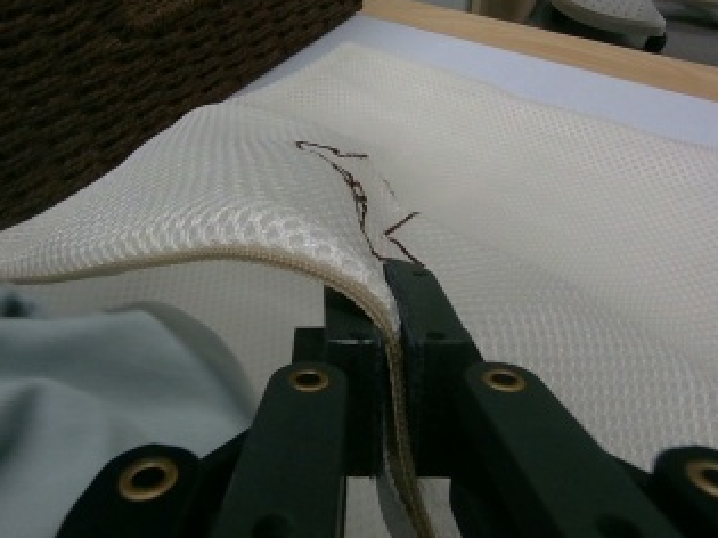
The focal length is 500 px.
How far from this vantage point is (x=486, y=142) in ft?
0.94

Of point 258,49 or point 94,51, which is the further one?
point 258,49

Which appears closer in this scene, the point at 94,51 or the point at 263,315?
the point at 263,315

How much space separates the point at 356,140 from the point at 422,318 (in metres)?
0.22

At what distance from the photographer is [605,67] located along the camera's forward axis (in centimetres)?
36.8

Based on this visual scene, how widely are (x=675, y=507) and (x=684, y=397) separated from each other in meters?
0.14

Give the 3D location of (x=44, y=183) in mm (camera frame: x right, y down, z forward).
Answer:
(-161, -44, 244)

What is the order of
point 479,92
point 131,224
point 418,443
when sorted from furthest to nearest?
point 479,92 > point 131,224 > point 418,443

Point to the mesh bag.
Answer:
[589, 258]

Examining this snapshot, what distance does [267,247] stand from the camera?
92 mm

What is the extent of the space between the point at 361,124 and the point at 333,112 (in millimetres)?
21

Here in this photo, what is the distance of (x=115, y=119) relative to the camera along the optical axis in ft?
0.86

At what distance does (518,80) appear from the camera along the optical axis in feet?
1.11

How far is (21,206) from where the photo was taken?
238 millimetres

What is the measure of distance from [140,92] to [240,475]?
268mm

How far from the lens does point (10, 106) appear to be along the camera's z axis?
0.709 feet

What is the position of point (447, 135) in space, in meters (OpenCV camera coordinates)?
(0.051, -0.078, 0.292)

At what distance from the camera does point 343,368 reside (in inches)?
3.16
